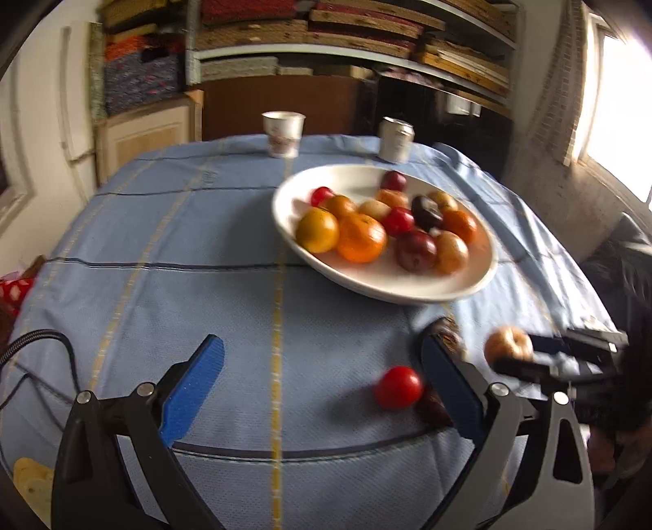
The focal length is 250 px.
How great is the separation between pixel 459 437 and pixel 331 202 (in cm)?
24.0

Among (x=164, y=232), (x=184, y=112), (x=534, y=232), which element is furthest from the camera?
(x=184, y=112)

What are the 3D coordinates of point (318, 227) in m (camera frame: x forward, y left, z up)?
(0.199, 0.003, 0.033)

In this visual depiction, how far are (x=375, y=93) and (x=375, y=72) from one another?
253 millimetres

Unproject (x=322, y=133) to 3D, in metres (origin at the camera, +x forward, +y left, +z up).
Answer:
(1.148, -0.003, 0.688)

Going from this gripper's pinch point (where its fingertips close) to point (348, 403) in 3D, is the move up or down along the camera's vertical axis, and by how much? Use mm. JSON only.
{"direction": "down", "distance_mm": 56}

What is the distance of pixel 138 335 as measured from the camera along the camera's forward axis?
0.540ft

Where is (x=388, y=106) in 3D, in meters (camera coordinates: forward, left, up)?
(1.013, -0.326, 0.796)

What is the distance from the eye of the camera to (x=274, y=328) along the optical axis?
18.8 cm

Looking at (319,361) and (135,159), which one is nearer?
(319,361)

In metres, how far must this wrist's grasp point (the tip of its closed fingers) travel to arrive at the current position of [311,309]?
0.074

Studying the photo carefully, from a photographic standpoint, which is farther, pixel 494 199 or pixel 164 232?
pixel 494 199

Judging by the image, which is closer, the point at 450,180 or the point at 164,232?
the point at 164,232

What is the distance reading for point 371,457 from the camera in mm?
123

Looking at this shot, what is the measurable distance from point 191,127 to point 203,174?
0.893m

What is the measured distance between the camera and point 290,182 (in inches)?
11.21

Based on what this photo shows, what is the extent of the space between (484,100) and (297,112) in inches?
44.38

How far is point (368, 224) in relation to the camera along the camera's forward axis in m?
0.214

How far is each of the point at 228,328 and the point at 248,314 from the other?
0.020 metres

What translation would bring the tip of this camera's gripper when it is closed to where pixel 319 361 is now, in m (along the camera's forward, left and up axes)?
(0.042, 0.002, -0.032)

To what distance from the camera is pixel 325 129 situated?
113.3cm

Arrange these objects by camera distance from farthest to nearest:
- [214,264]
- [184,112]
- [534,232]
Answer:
[184,112] > [534,232] > [214,264]

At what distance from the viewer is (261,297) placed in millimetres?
208

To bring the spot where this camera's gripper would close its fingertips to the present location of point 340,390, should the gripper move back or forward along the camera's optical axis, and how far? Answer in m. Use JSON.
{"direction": "forward", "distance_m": 0.027}

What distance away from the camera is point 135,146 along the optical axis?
915 millimetres

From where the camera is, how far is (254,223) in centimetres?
28.2

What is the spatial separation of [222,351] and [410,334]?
0.147 m
